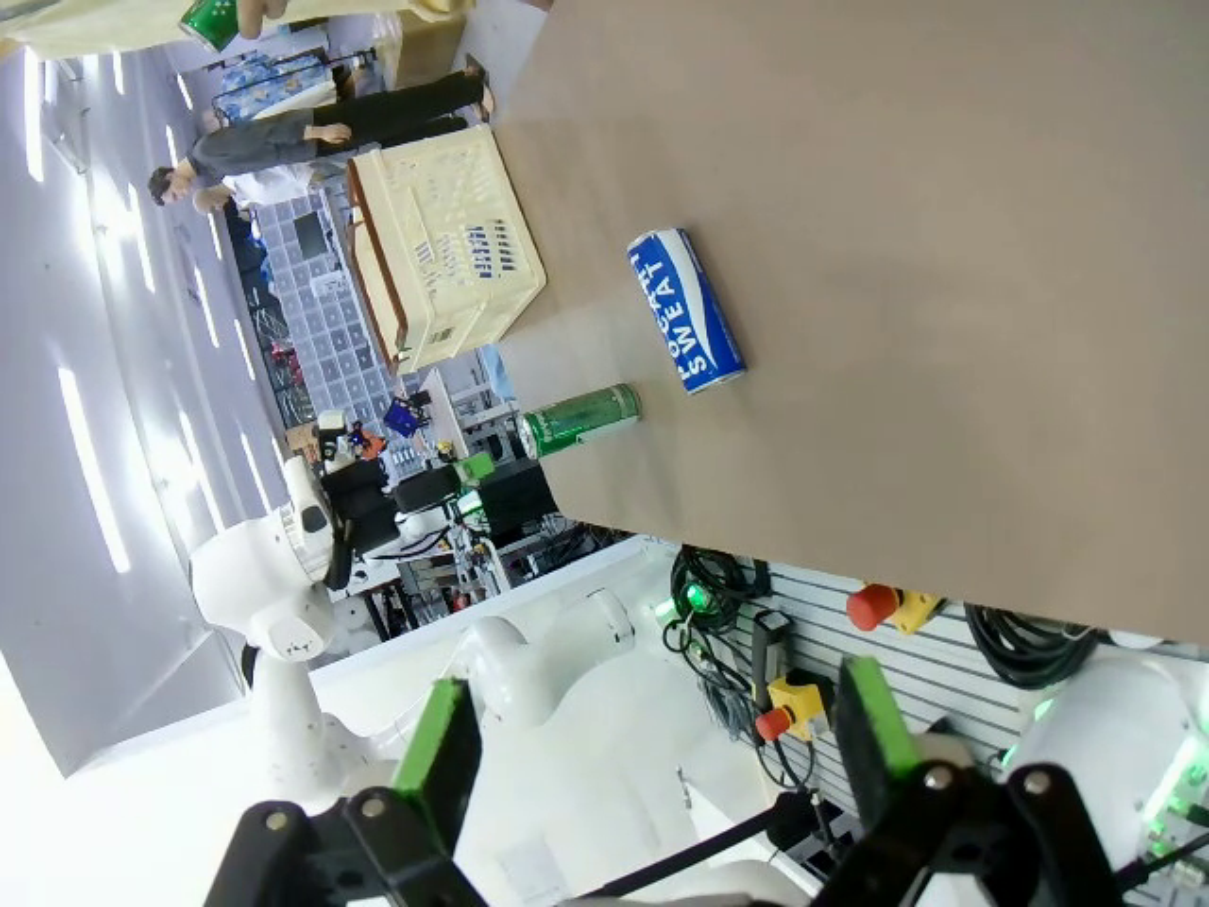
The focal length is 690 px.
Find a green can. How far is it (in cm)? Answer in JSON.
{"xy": [569, 424], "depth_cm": 72.4}
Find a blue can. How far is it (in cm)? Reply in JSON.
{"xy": [665, 263], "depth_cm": 51.1}
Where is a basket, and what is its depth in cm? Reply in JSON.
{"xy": [446, 265], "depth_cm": 79.4}
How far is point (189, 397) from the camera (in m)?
3.421
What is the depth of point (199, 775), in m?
1.477
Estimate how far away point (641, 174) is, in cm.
55.5
